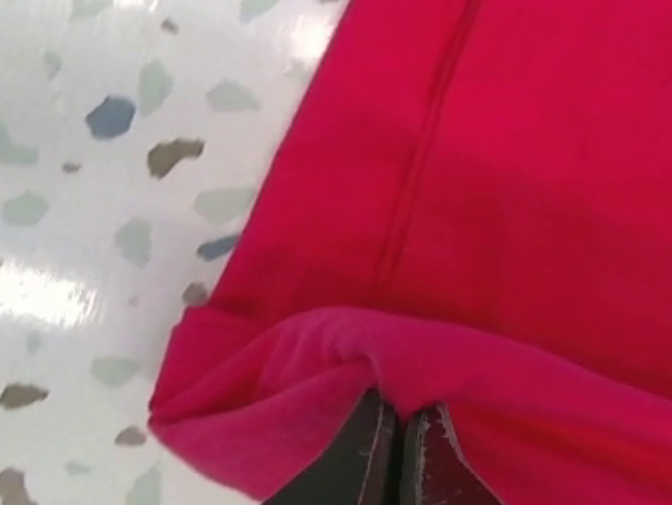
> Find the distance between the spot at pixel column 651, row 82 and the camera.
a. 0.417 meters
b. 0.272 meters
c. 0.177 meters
b
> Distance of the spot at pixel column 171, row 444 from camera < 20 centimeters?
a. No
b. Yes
a
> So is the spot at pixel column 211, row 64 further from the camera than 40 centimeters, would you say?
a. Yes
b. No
b
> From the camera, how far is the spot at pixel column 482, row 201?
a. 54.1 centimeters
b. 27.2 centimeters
b
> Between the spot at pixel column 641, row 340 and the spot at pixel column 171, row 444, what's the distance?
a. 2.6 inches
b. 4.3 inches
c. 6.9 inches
c
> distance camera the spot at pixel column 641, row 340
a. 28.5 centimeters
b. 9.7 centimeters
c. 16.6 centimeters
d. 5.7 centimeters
a
